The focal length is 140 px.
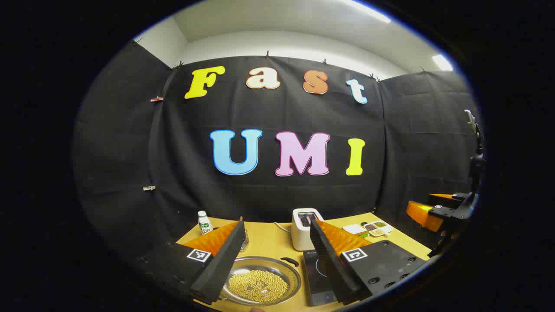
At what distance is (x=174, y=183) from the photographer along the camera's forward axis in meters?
0.791

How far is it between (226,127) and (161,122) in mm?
606

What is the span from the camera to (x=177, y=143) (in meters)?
0.801

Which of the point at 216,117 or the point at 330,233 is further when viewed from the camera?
the point at 216,117

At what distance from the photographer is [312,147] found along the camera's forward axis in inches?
34.04

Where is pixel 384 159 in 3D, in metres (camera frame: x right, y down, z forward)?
(0.883, 0.010, 0.892)

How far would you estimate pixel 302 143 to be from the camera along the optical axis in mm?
862

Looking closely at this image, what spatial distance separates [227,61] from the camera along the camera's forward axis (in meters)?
0.835

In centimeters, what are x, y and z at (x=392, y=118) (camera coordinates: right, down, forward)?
(95.0, -37.9, 80.1)

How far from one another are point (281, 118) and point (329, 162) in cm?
45.1

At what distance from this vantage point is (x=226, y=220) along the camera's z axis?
798 millimetres

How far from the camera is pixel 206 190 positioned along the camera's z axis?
82.0cm

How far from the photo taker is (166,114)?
79.6cm

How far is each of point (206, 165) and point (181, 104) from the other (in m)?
0.600

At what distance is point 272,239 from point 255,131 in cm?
72.3

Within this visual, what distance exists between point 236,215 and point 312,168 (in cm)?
62.1

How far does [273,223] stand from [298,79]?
45.06 inches

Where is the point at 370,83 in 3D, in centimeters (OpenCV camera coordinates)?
(85.2, -77.2, 86.9)

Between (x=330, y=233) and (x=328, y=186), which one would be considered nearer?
(x=330, y=233)

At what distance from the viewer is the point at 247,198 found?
85.3 cm

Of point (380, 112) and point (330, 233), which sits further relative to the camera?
point (380, 112)
